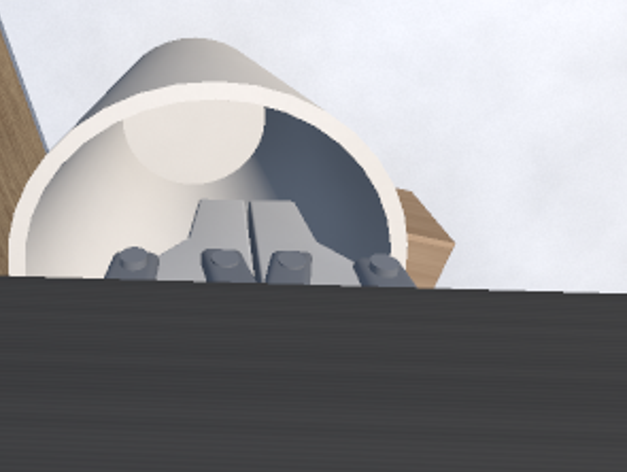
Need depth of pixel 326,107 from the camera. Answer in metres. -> 0.183 metres.
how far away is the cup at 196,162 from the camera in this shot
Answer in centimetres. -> Around 17.9 centimetres.
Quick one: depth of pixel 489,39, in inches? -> Close to 7.2 inches.
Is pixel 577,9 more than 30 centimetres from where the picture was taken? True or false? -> False.
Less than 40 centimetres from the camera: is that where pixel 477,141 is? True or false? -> True.
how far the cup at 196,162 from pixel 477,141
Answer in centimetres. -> It comes to 9.3 centimetres.
